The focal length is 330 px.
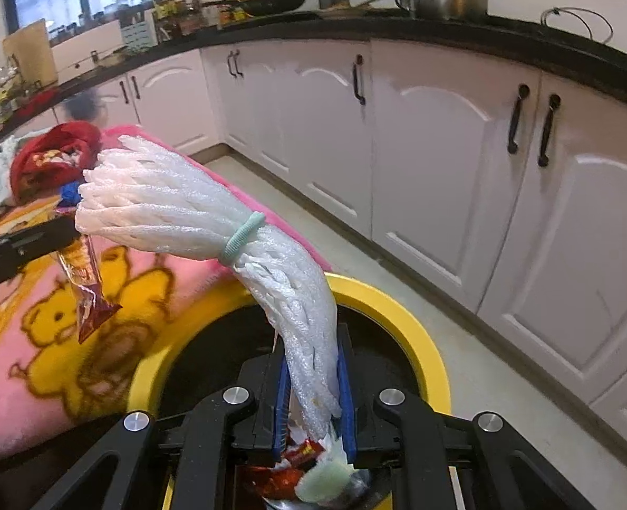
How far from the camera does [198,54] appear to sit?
1389 mm

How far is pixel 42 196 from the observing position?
49.1 centimetres

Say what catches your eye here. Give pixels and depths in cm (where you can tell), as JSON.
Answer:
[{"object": "white foam fruit net", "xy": [189, 219]}, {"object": "bin", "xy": [422, 337], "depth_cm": 26.0}]

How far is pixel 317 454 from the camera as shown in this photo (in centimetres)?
37.4

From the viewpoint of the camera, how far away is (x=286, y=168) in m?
1.27

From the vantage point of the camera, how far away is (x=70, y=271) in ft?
0.48

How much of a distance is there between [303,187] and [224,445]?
1185 mm

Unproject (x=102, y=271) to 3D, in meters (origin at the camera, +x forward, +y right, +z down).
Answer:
(0.295, -0.226, 0.017)

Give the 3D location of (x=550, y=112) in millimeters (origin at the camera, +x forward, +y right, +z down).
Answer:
(357, 358, -214)

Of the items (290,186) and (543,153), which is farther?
(290,186)

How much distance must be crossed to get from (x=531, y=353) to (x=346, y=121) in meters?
0.75

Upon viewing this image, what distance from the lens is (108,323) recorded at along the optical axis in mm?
243

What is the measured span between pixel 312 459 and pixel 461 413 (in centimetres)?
44.1

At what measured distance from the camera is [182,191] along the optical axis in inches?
4.06

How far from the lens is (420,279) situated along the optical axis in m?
0.94

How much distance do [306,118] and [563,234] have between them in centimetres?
79.6

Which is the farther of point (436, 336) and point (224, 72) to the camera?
point (224, 72)

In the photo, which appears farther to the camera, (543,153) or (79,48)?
(79,48)
